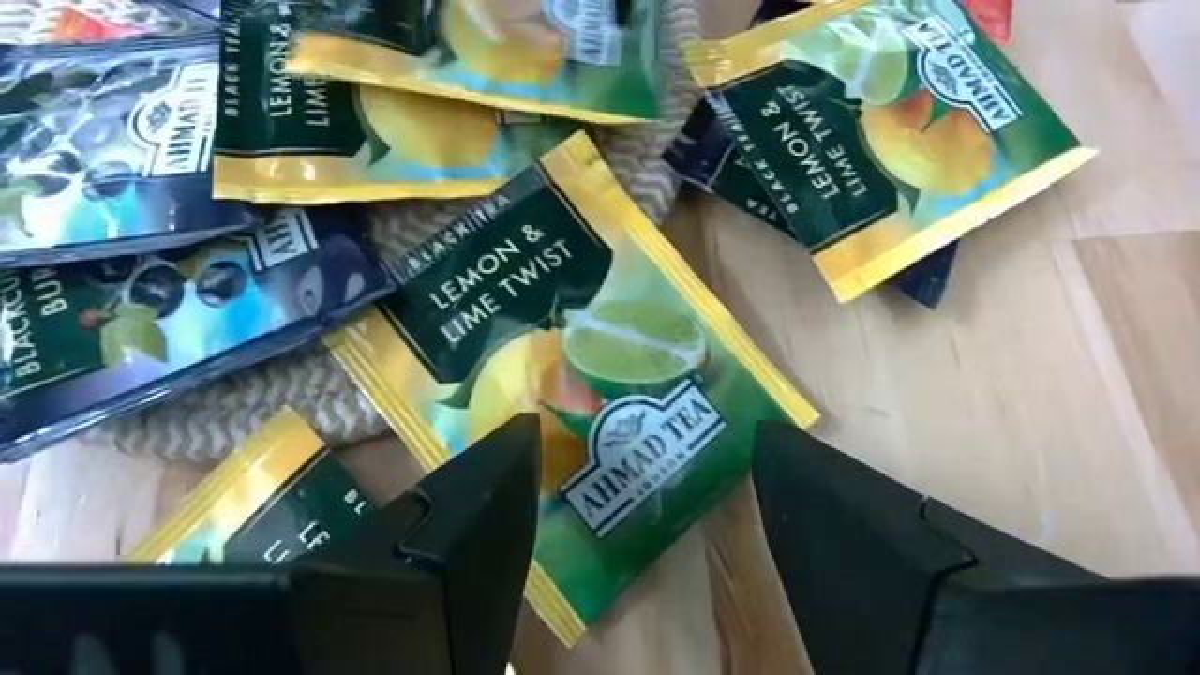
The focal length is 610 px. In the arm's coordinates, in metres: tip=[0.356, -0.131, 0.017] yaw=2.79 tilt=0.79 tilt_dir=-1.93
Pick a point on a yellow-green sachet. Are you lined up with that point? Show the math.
Yellow-green sachet: at (561, 366)
Going straight down, the gripper lands at: (657, 458)
Error right in the picture: about -0.019 m
Error up in the picture: about 0.017 m
Picture right, in the arm's axes = (cos(yaw), sin(yaw)) = (cos(2.79), sin(2.79)) = (-0.939, 0.344)
Picture up, in the arm's axes = (-sin(yaw), cos(yaw)) = (-0.344, -0.939)
Move = error right * picture right + error up * picture up = -0.019 * (-0.939, 0.344) + 0.017 * (-0.344, -0.939) = (0.012, -0.022) m
Target = tip + move = (0.356, -0.131) + (0.012, -0.022) = (0.368, -0.153) m
Distance to move = sqrt(0.012^2 + (-0.022)^2) = 0.025 m
Lined up (within 0.02 m)? 0.025 >= 0.02, so no
